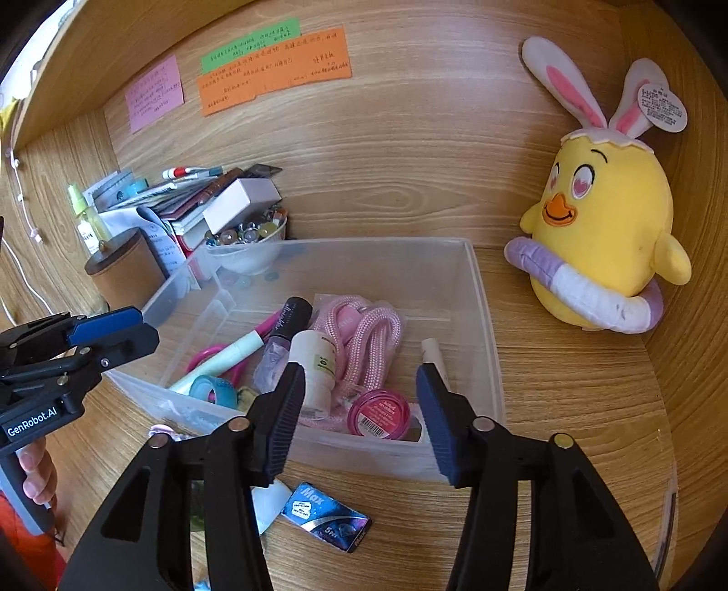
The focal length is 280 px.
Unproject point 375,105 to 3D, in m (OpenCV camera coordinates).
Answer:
(0.017, -0.208, 0.245)

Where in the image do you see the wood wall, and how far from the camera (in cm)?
[410, 150], 27.2 cm

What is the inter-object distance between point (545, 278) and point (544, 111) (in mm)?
194

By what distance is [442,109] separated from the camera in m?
0.231

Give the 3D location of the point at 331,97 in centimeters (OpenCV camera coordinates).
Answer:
(-3.0, -22.3, 24.6)

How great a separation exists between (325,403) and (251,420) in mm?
72

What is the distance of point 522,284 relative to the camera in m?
0.264

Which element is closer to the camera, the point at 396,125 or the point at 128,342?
the point at 128,342

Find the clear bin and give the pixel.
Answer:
(482, 318)

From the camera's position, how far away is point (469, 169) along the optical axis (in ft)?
0.878

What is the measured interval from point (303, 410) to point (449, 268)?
154mm

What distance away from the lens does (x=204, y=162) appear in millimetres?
329

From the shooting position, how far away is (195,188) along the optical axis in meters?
0.284

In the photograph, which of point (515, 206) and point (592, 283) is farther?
point (515, 206)

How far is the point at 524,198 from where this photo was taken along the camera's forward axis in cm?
26.8

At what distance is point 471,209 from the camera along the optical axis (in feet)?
0.975

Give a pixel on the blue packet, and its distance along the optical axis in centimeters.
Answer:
[326,516], 12.8 centimeters

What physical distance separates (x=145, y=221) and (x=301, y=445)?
306 millimetres

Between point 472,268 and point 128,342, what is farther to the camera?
point 472,268

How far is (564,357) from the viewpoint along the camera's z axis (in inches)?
7.47
